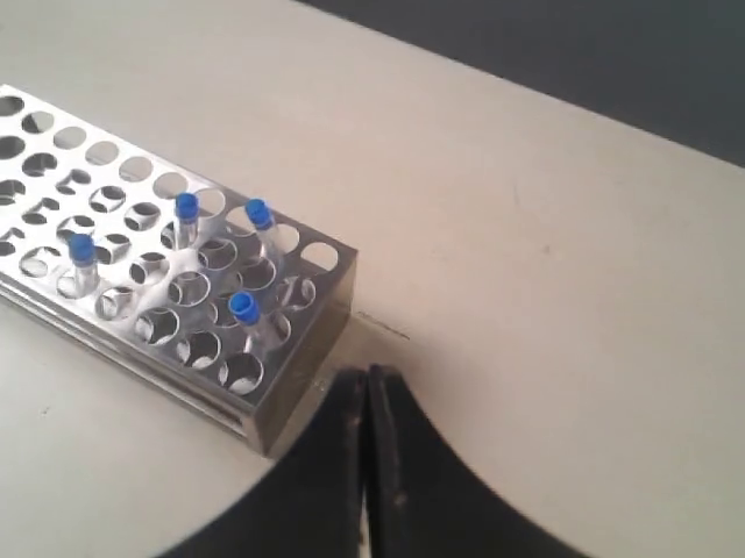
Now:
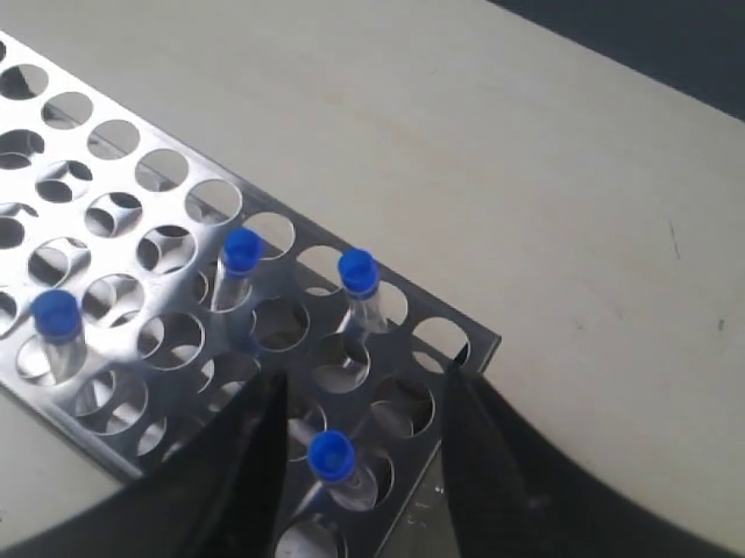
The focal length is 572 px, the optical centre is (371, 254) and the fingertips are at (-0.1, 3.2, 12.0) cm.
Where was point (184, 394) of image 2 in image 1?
[160, 298]
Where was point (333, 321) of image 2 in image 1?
[253, 251]
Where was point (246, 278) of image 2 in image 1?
[192, 224]
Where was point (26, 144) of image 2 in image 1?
[42, 165]
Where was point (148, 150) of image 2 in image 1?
[125, 158]
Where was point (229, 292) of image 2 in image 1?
[184, 237]
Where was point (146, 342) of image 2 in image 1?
[135, 272]
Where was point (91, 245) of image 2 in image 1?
[95, 219]
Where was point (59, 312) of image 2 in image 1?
[83, 246]
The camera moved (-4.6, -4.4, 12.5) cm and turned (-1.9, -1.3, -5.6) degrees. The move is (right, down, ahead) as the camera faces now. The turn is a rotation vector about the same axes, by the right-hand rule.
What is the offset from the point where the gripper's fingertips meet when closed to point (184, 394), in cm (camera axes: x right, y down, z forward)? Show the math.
Same point in image 1: (160, 298)
Lens distortion: small
Without the rotation = (160, 298) rotated by (1.9, 1.3, 5.6) degrees = (173, 259)
Disparity in y = 259 - 394 = -135 px
Pixels from centre = 259 - 254 = 5 px
Depth = (focal length * move down - pixels from centre * move ahead) / disparity = (572 * (-4.4) - 5 * 12.5) / (-135) = (-2516.8 - 62.5) / (-135) = -2579.3 / (-135) = 19.1 cm
Right of the camera = (x - centre x) * depth / focal length = (184 - 371) * 19.1 / 572 = -6.2 cm
Down from the camera = (y - centre y) * depth / focal length = (394 - 254) * 19.1 / 572 = 4.7 cm
From the fingertips = (right, down, depth) - fingertips = (-6.2, 4.7, 19.1) - (-0.1, 3.2, 12.0) = (-6.1, 1.5, 7.1) cm
Would the fingertips close on that exact spot? no
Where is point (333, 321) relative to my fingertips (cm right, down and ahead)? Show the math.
Same point in image 1: (253, 251)
Lens distortion: small
Without the rotation = (253, 251) rotated by (1.9, 1.3, 5.6) degrees = (268, 221)
Disparity in y = 221 - 321 = -100 px
Pixels from centre = 221 - 254 = -33 px
Depth = (focal length * move down - pixels from centre * move ahead) / disparity = (572 * (-4.4) - (-33) * 12.5) / (-100) = (-2516.8 - (-412.5)) / (-100) = -2104.3 / (-100) = 21.0 cm
Right of the camera = (x - centre x) * depth / focal length = (333 - 371) * 21.0 / 572 = -1.4 cm
Down from the camera = (y - centre y) * depth / focal length = (321 - 254) * 21.0 / 572 = 2.5 cm
From the fingertips = (right, down, depth) - fingertips = (-1.4, 2.5, 21.0) - (-0.1, 3.2, 12.0) = (-1.3, -0.7, 9.0) cm
Would the fingertips close on that exact spot? no
